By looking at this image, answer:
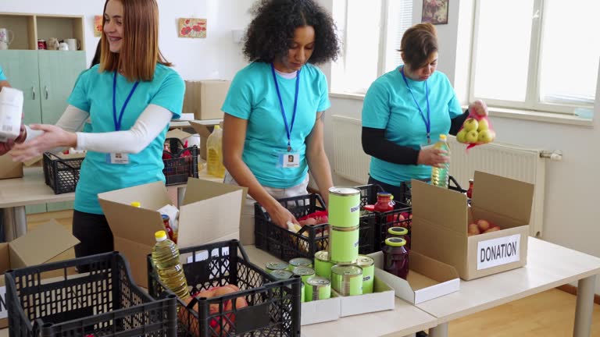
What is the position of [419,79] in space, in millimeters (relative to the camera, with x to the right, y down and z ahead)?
(500, -369, 2342)

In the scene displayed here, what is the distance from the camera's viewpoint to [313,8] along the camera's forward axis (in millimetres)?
2045

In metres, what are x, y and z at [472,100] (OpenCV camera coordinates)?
(1.28, -0.51, 4.18)

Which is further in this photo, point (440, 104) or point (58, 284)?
point (440, 104)

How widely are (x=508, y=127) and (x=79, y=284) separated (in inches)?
123

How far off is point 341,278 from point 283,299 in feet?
0.84

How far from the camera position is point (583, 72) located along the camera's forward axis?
344 cm

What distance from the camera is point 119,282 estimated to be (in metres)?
1.29

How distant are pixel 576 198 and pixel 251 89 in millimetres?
2311

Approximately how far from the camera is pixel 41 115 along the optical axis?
16.6 ft

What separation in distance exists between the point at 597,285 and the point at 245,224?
2413 millimetres

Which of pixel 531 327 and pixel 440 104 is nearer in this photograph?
pixel 440 104

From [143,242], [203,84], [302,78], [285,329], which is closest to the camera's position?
[285,329]

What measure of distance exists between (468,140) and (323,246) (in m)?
0.69

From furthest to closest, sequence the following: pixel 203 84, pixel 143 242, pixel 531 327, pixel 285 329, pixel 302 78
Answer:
pixel 203 84, pixel 531 327, pixel 302 78, pixel 143 242, pixel 285 329

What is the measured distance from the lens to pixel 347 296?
4.54ft

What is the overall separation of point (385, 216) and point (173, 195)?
5.32ft

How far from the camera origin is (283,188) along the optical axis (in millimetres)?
2102

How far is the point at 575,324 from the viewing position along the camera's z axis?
198 centimetres

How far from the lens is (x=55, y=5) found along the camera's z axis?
5223 millimetres

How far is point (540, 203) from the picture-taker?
11.5 feet

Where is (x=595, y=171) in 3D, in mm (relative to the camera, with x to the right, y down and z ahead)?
(1697, 16, 3227)

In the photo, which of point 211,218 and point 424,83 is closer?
point 211,218
